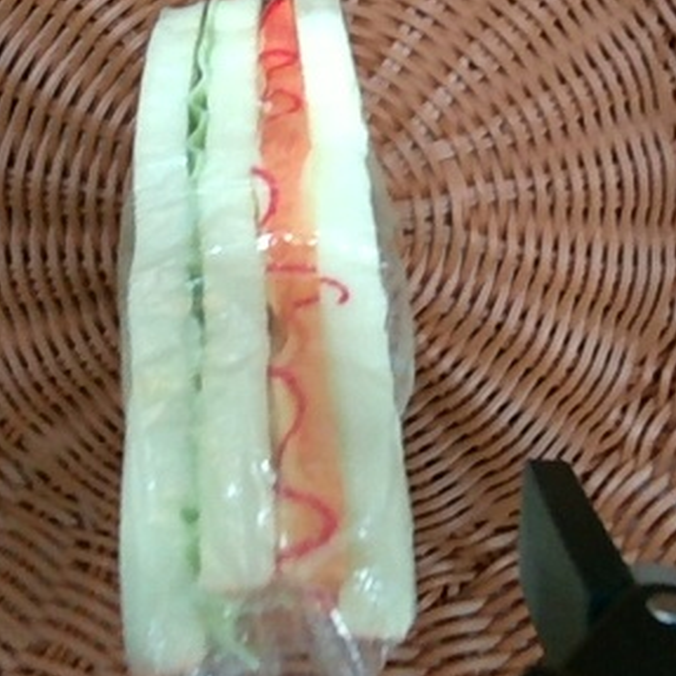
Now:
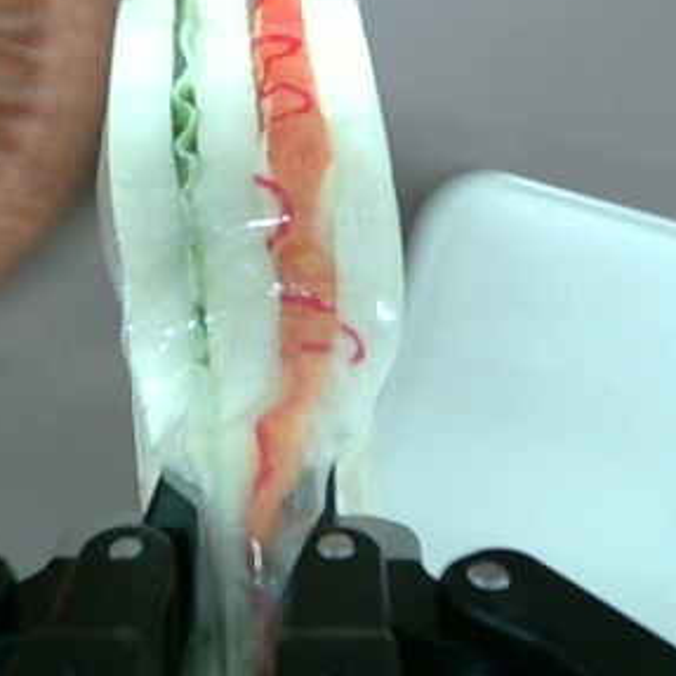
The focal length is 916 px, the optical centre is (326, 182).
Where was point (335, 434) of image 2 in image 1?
moved
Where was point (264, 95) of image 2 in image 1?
moved
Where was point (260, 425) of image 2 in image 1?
moved
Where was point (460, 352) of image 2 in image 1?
out of view
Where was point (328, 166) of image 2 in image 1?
moved
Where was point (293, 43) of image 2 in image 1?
moved
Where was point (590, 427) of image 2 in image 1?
out of view
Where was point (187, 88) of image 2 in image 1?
moved
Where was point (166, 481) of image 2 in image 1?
on the gripper
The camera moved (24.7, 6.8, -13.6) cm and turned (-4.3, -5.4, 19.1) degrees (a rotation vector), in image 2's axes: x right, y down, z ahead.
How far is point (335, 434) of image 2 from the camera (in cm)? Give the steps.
Match in image 1: it moved, so can't triangulate
Estimated depth ≈ 13.9 cm
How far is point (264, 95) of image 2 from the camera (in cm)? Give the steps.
Match in image 1: it moved, so can't triangulate
Estimated depth ≈ 15.8 cm
